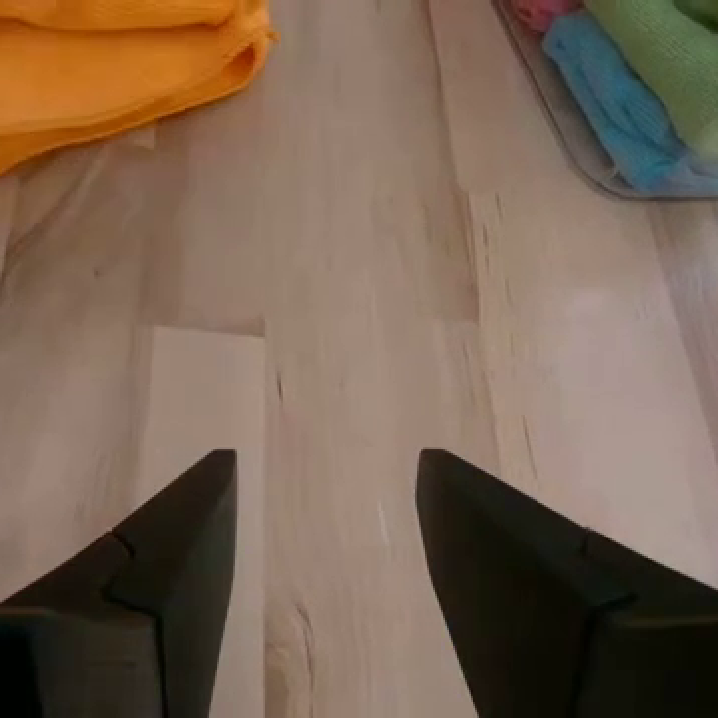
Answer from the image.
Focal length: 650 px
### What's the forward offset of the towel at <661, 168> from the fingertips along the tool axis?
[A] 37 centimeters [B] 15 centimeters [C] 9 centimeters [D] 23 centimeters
[D] 23 centimeters

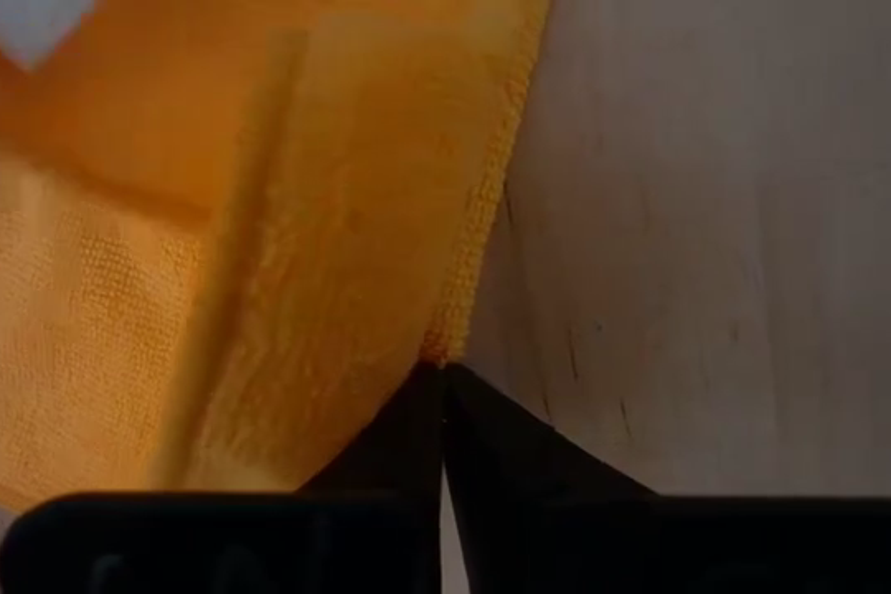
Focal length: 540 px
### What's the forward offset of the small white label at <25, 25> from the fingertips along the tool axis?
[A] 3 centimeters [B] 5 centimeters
[B] 5 centimeters

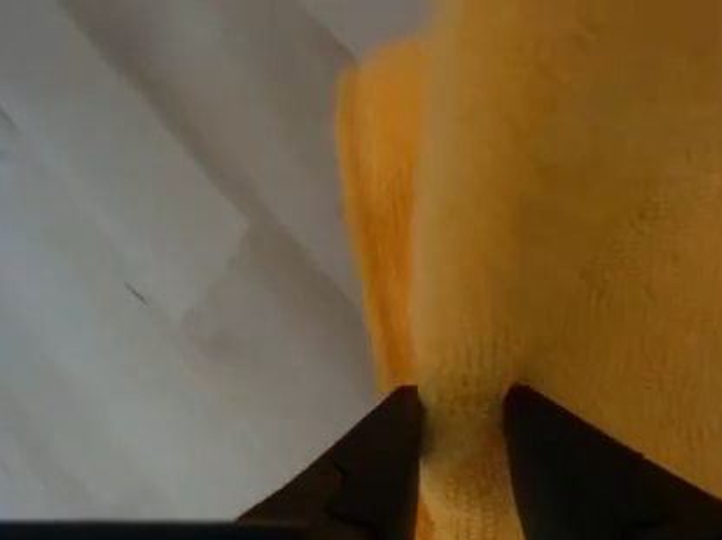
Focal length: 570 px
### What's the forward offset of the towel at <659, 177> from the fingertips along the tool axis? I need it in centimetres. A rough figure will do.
2 centimeters.

